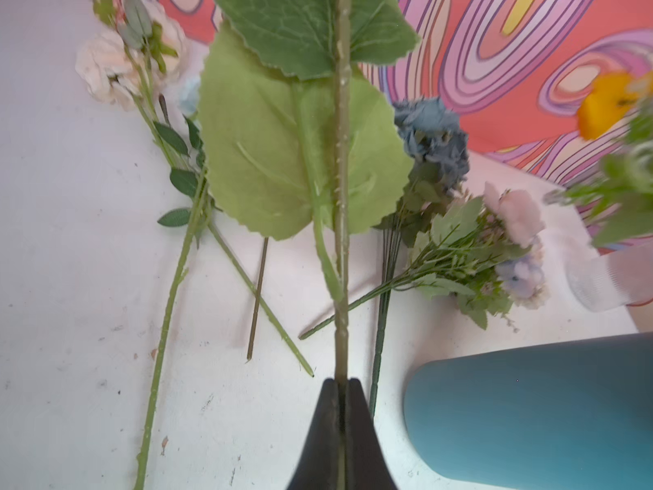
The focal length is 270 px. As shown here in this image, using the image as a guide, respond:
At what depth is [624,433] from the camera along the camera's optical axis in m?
0.128

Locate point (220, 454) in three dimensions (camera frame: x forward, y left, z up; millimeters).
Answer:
(221, 82, -153)

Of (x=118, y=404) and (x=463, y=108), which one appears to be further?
(x=463, y=108)

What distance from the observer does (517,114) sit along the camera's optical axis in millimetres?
547

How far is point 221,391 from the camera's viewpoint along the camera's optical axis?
0.783 ft

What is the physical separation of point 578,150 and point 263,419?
82.6 cm

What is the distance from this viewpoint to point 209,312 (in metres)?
0.261

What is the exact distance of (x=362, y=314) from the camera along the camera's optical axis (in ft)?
1.036

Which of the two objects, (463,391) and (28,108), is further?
(28,108)

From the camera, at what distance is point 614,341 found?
155mm

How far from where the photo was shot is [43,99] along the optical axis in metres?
0.296

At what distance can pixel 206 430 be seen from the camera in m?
0.224

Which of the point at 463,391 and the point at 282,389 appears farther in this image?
the point at 282,389

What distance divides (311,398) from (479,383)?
146mm

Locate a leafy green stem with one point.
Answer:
(341, 191)

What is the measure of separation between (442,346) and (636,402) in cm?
21.2

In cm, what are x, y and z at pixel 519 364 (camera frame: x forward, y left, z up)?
(19.1, -13.8, -8.0)

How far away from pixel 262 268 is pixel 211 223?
0.068 metres
